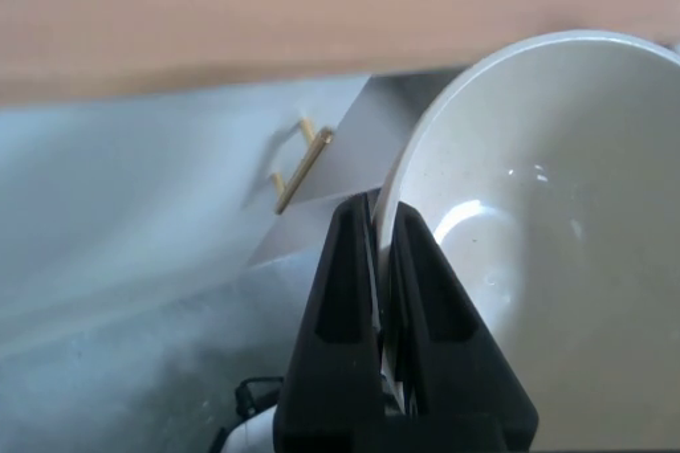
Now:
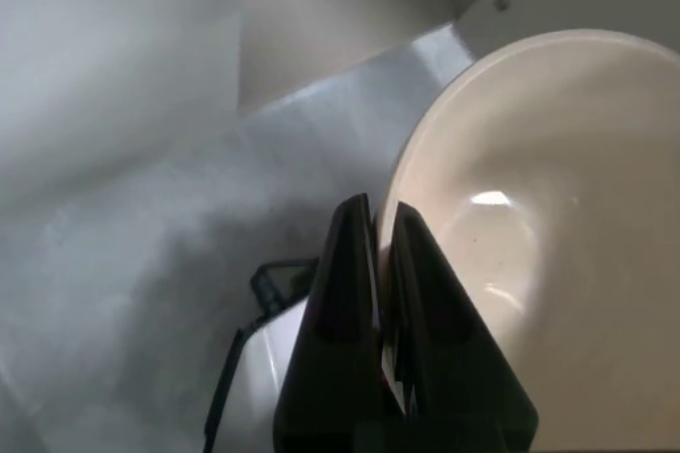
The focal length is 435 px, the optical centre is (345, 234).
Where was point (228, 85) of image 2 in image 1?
[244, 258]
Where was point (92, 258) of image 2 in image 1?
[101, 370]
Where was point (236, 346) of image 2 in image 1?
[221, 440]
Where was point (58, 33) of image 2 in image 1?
[193, 242]
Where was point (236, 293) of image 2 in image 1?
[210, 409]
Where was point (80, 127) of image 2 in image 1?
[160, 279]
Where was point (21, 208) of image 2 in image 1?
[82, 324]
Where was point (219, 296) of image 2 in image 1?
[195, 410]
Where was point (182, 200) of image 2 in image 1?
[180, 330]
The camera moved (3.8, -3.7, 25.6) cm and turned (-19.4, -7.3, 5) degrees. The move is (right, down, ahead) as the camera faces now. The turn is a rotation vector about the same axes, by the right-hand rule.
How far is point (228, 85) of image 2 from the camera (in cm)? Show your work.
Same point in image 1: (244, 258)
Lens distortion: small
Without the rotation = (244, 258) rotated by (19.4, 7.3, -5) degrees = (295, 115)
Parallax in x = 295 - 228 = 67 px
Pixels from centre = 295 - 345 = -50 px
Depth = (focal length · move right - pixels from centre · move ahead) / parallax = (435 · 3.8 - (-50) · 25.6) / 67 = (1653 - (-1280)) / 67 = 2933 / 67 = 43.8 cm
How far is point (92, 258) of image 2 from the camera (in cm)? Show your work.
Same point in image 1: (101, 370)
Lens distortion: small
Without the rotation = (101, 370) rotated by (19.4, 7.3, -5) degrees = (185, 231)
Parallax in x = 185 - 92 = 93 px
Pixels from centre = 185 - 345 = -160 px
Depth = (focal length · move right - pixels from centre · move ahead) / parallax = (435 · 3.8 - (-160) · 25.6) / 93 = (1653 - (-4096)) / 93 = 5749 / 93 = 61.8 cm
